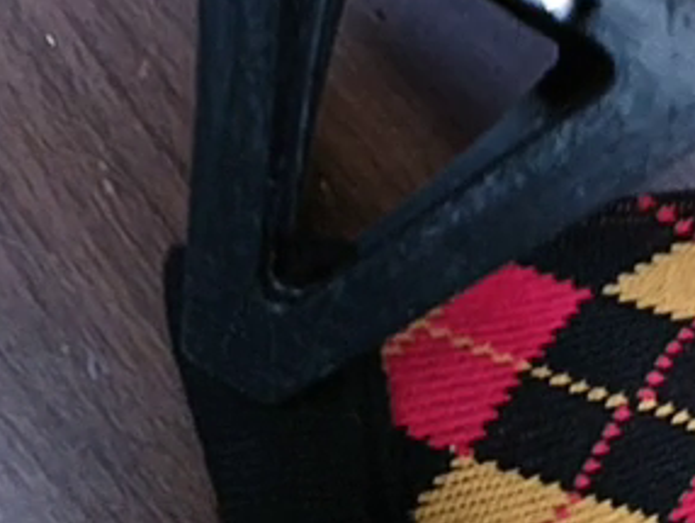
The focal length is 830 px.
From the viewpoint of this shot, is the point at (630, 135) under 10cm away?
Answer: yes
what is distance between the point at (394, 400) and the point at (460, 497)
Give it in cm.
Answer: 1.7
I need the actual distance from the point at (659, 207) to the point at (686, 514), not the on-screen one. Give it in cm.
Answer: 5.0
